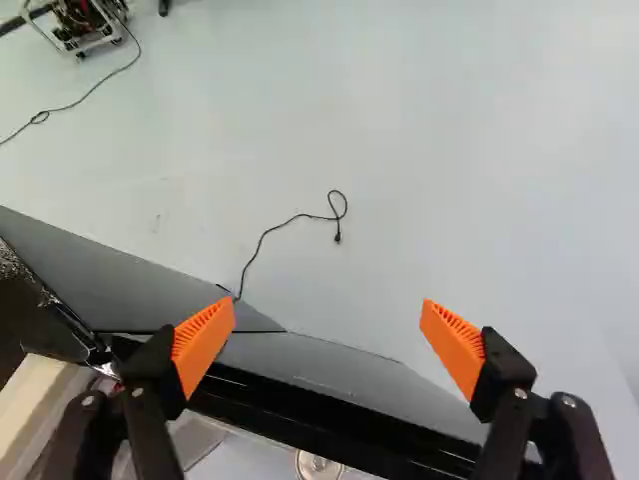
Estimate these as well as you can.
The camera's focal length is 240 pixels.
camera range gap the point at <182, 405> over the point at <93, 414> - 2.7 cm
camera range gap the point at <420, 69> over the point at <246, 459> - 58.8 cm
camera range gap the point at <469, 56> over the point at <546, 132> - 23.1 cm
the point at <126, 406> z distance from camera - 9.7 cm
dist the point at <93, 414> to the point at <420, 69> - 190.4 cm
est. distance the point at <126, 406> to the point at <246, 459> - 105.2 cm
